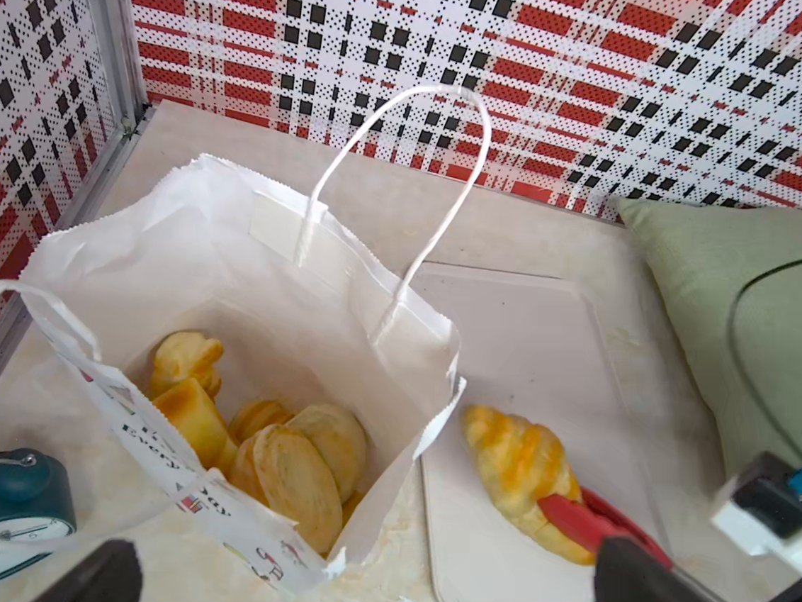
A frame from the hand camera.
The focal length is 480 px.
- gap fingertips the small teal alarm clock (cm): 35.3
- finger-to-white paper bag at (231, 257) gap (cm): 28.6
